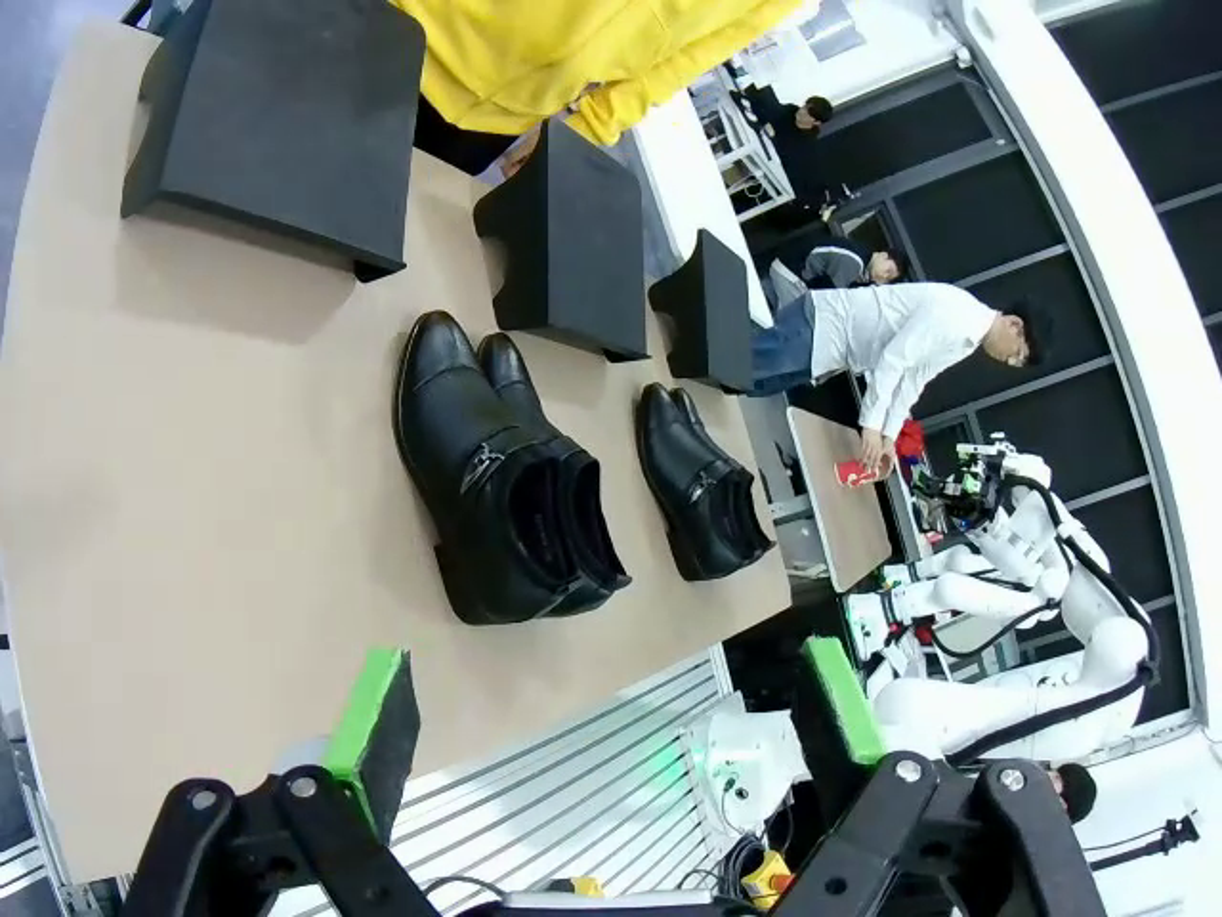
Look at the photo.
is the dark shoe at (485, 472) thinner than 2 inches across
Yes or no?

no

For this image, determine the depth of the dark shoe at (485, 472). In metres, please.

It's 0.504 metres away.

